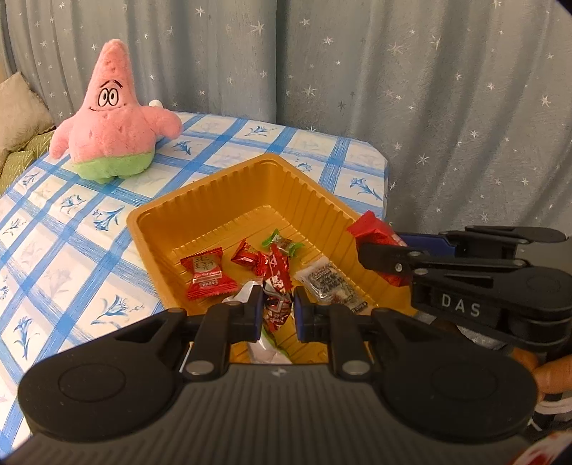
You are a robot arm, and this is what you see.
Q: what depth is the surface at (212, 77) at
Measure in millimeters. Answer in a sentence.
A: From the lens, the surface at (212, 77) is about 616 millimeters away.
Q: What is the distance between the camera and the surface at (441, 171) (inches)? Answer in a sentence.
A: The surface at (441, 171) lies at roughly 23.2 inches from the camera.
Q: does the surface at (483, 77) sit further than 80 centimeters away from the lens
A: No
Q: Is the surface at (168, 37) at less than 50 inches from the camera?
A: Yes
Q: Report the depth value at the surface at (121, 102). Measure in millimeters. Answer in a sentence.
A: The surface at (121, 102) appears at a camera distance of 344 millimeters.
